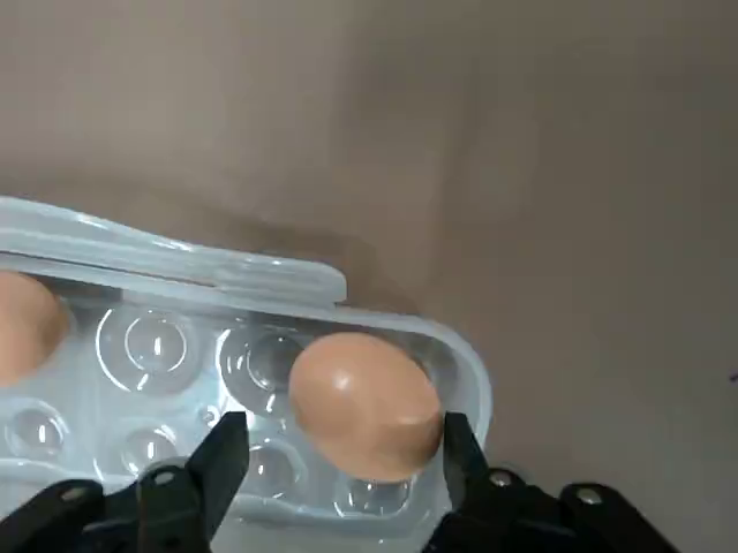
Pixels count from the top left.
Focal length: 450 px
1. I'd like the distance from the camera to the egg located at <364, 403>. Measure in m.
0.130 m.
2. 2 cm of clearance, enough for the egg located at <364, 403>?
No.
